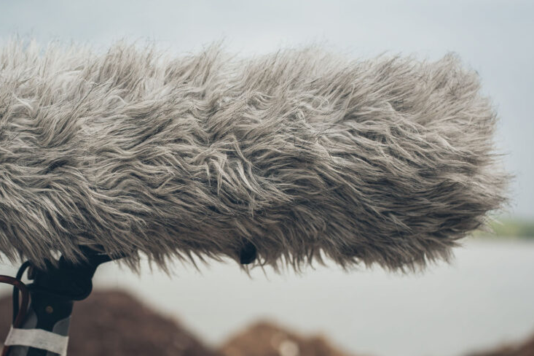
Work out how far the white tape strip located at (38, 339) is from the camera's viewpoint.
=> 44.7cm
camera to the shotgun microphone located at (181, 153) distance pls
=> 41.3cm
